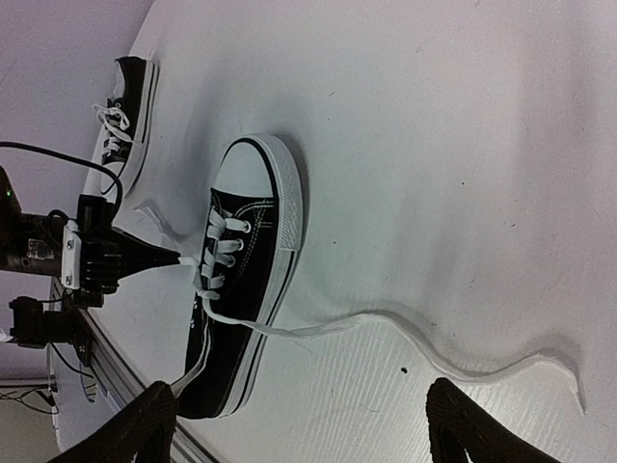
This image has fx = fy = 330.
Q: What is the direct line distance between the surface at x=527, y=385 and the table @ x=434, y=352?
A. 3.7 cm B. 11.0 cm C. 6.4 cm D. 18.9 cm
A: C. 6.4 cm
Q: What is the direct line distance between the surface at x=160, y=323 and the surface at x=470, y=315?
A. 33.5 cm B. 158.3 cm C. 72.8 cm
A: A. 33.5 cm
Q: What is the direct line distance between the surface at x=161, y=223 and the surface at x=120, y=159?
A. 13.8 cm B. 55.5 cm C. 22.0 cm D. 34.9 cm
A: A. 13.8 cm
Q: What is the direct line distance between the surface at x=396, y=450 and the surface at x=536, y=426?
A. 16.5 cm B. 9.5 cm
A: B. 9.5 cm
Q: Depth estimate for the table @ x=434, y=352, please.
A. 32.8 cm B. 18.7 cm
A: B. 18.7 cm
